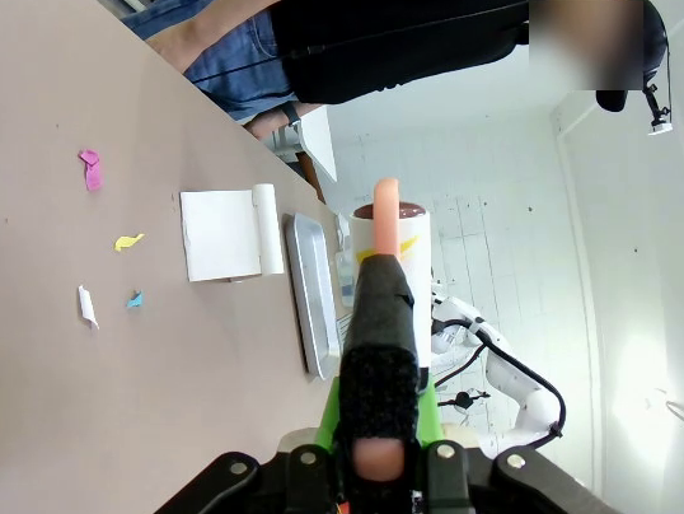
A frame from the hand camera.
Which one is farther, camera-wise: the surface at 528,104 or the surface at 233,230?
The surface at 528,104.

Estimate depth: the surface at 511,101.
About 3.88 m.

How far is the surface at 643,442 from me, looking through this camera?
About 2.68 m.

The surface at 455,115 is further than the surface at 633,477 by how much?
About 1.34 m.

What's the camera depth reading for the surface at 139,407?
About 0.36 m.

